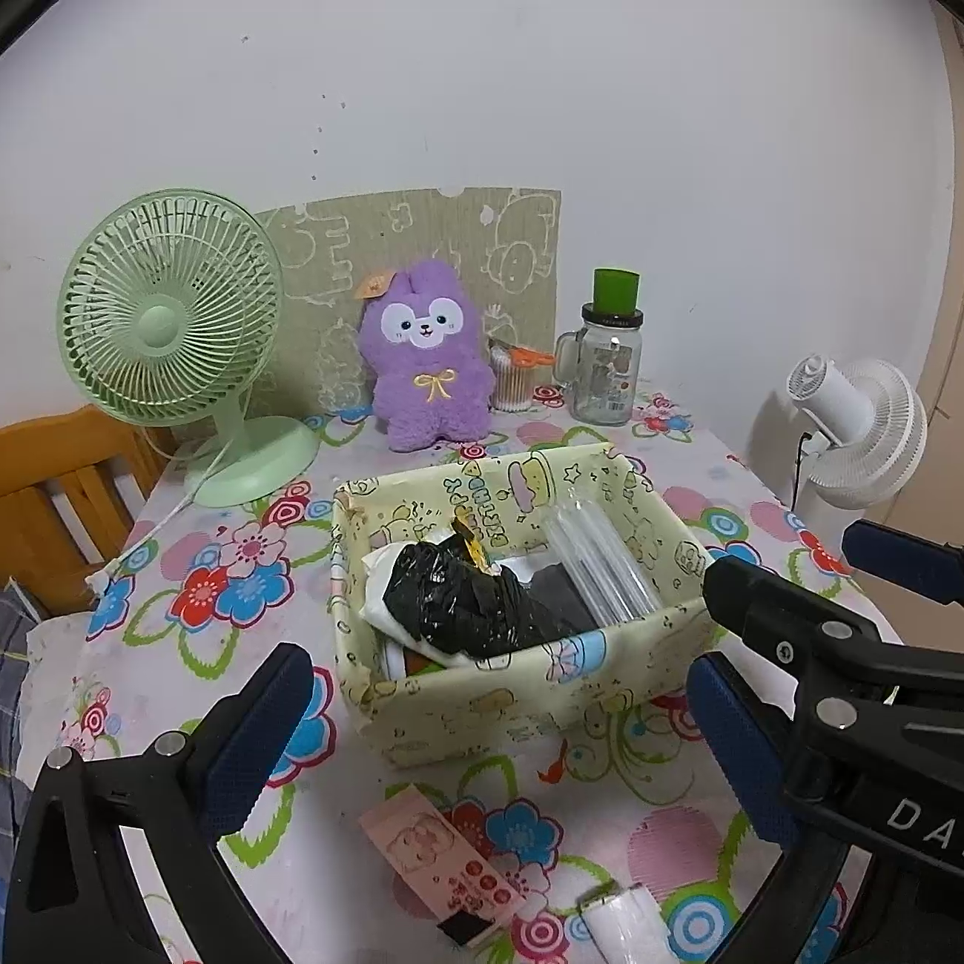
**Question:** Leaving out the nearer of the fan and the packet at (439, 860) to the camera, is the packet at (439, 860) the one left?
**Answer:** No.

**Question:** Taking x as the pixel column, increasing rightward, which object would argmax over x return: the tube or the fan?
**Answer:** The tube.

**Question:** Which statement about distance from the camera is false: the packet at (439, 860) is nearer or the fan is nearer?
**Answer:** The fan is nearer.

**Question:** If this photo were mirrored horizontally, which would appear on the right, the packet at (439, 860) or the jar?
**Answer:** The packet.

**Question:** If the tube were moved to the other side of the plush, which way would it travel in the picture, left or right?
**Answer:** Left.

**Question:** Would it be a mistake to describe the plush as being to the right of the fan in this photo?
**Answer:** No.

